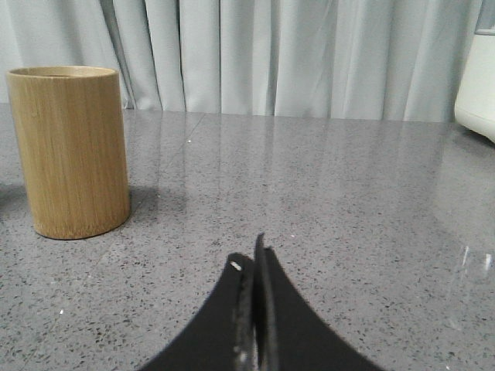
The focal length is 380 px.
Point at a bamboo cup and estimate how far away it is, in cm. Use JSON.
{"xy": [66, 106], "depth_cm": 27.7}
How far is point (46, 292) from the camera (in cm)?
25.3
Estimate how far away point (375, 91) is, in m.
0.738
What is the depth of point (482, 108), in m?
0.584
